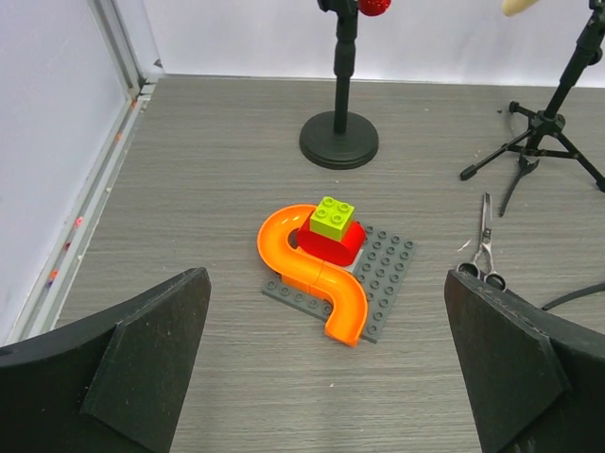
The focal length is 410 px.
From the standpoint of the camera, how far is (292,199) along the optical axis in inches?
19.98

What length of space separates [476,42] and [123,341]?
70.3 centimetres

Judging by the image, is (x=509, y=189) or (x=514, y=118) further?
(x=514, y=118)

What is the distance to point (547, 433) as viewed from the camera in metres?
0.08

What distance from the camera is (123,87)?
0.68 metres

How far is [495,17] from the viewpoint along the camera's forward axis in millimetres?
600

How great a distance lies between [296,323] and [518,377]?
329 millimetres

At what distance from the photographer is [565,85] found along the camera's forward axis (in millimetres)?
452

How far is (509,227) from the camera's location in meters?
0.47

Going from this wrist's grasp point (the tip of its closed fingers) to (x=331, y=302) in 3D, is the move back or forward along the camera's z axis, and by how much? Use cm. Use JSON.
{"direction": "forward", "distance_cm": 25.1}

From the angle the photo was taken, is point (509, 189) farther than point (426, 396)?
Yes

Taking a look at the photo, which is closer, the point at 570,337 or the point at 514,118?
the point at 570,337

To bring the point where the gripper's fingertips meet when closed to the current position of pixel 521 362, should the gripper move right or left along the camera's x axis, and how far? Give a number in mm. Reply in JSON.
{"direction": "right", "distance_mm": 41}

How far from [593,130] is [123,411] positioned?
71.0 cm

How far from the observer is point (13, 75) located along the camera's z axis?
0.45 meters

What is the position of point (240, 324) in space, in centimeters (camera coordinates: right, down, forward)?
(-6.0, 9.7, 40.9)

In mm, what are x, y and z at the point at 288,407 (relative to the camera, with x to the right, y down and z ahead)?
(-11, 159, 359)

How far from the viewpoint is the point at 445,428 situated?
34.2 centimetres

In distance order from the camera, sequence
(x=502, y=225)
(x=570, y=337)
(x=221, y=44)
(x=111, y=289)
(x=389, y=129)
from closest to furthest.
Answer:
(x=570, y=337), (x=111, y=289), (x=502, y=225), (x=389, y=129), (x=221, y=44)

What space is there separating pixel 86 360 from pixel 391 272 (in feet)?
1.24

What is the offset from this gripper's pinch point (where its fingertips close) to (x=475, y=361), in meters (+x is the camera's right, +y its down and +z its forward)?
(0.042, 0.021, -0.033)

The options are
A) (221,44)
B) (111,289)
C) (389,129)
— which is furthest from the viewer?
(221,44)

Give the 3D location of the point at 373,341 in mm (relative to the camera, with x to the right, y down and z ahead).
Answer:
(69, 111, 388)

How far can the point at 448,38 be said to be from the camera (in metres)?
0.63

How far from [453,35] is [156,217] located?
0.52m

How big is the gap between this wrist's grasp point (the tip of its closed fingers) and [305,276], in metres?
0.26

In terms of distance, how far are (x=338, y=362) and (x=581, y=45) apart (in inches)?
16.64
